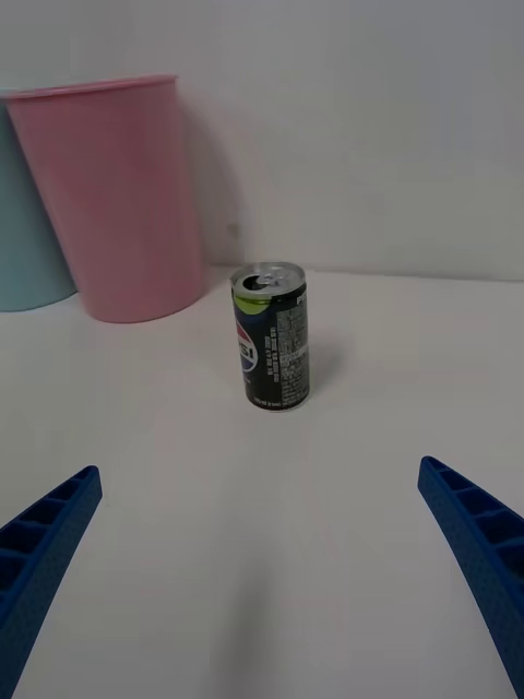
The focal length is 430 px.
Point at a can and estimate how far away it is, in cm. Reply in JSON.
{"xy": [270, 309], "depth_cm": 28.1}
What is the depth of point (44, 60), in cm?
49.1
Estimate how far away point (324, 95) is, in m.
0.43
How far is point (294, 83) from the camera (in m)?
0.43
